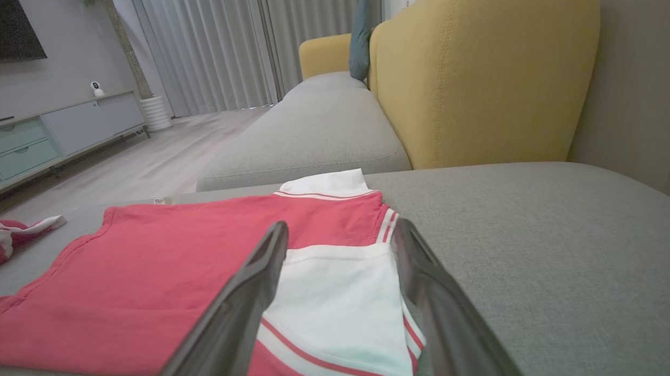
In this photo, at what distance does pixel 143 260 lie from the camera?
0.305m

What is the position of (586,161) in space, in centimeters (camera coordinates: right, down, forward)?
(50.0, -5.3, 50.9)

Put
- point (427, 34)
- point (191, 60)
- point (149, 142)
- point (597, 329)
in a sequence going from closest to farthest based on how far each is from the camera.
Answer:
1. point (597, 329)
2. point (427, 34)
3. point (149, 142)
4. point (191, 60)

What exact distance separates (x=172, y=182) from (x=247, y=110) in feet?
7.514

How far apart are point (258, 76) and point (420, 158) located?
355.0 cm

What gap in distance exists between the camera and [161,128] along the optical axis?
3.162 m

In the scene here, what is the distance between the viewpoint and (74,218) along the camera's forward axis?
0.480 metres

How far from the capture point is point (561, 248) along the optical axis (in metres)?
0.243

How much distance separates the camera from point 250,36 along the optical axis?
3444 millimetres

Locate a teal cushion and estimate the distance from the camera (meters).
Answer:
[361, 42], 1.703 meters

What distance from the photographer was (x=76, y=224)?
448mm

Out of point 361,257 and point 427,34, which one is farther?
point 427,34

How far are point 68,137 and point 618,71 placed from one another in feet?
9.894

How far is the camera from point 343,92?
143.1 centimetres

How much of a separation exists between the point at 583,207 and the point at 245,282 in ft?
1.282

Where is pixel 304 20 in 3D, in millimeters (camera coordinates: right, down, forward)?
(-369, -2052, 3368)

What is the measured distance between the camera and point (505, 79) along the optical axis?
1.576ft

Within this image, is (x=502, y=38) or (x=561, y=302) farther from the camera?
(x=502, y=38)

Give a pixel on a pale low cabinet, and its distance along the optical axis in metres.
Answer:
[58, 132], 1.954 metres
